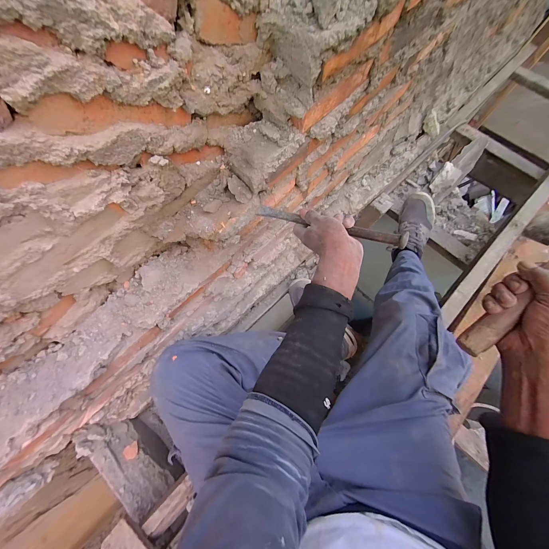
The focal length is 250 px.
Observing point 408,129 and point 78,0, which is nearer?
point 78,0

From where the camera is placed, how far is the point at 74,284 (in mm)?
402

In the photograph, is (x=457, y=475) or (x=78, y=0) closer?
(x=78, y=0)

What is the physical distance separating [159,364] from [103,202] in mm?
303

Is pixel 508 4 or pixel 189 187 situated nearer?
pixel 189 187

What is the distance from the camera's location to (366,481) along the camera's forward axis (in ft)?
1.288

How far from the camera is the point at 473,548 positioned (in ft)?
1.108

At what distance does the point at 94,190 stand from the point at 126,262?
14.6cm

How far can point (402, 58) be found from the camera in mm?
499

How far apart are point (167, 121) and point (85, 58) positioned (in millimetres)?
110

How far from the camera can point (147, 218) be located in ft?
1.368

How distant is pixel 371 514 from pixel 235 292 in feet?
1.543

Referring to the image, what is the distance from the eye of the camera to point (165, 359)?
1.578 ft

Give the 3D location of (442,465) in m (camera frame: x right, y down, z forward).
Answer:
(0.273, 0.310, 0.409)

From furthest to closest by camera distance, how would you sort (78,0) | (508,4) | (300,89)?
(508,4)
(300,89)
(78,0)

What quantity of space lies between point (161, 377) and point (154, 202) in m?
0.314

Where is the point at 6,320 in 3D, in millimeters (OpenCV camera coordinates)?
(-392, 67, 369)

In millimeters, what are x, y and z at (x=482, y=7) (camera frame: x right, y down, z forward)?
(494, -635, 599)

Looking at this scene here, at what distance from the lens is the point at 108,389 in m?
0.530

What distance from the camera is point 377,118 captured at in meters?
0.621

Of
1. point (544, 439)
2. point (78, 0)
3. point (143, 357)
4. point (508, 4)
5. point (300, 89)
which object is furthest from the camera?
point (508, 4)

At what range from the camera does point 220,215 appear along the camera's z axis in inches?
18.31

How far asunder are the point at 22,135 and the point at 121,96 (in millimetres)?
105
